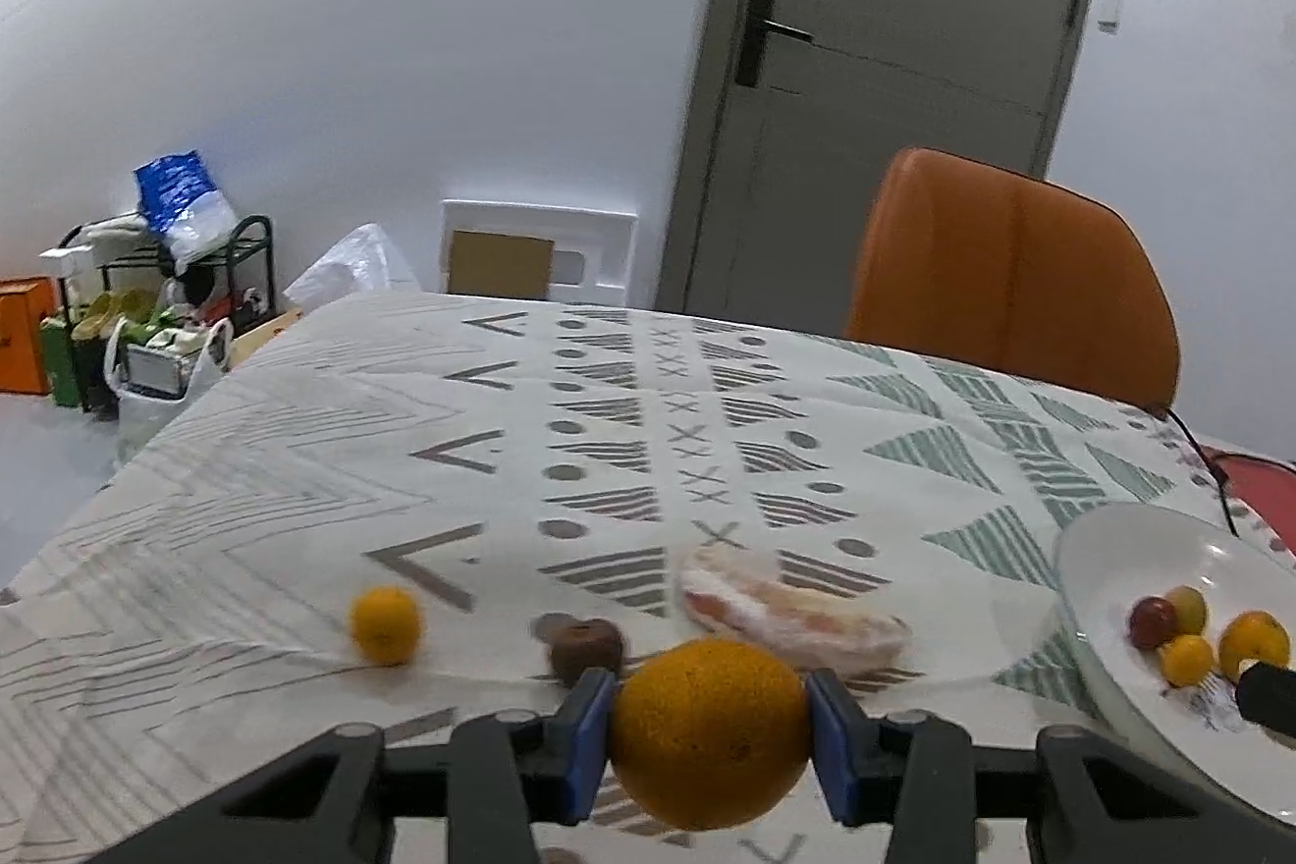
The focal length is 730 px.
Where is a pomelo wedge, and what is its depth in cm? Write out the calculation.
Pixel: (787, 613)
Opposite edges: (674, 568), (898, 658)
Span in the image = sqrt((898 - 674)^2 + (658 - 568)^2) = 241 px
Actual span: about 8.9 cm
Distance from the camera = focal length * actual span / span in the image = 730 * 8.9 / 241 = 27.0 cm
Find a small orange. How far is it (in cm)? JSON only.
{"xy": [385, 623], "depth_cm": 21.4}
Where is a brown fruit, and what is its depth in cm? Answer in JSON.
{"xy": [583, 648], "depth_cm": 22.3}
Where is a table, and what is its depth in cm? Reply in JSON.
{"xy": [280, 484], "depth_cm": 28.0}
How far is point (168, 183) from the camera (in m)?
1.225
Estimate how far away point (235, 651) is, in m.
0.204
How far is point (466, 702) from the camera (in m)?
0.216
